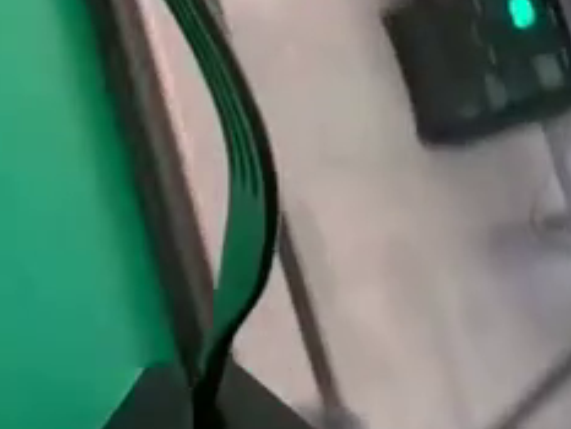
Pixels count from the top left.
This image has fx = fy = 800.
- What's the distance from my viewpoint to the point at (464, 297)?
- The camera is separated from the point at (464, 297) by 2.72m.
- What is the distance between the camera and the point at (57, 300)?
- Along the camera's viewing axis, the point at (57, 300) is 0.31m out.
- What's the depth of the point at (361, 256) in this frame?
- Relative to the camera, the point at (361, 256) sits at a depth of 2.27m.
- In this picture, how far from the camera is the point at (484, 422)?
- The point at (484, 422) lies at roughly 2.59m from the camera.
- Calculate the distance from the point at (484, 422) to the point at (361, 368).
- As the crow flies, the point at (484, 422) to the point at (361, 368) is 0.67m.
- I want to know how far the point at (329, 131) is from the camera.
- Along the camera's viewing axis, the point at (329, 131) is 2.30m out.
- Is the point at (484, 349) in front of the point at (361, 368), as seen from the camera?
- no
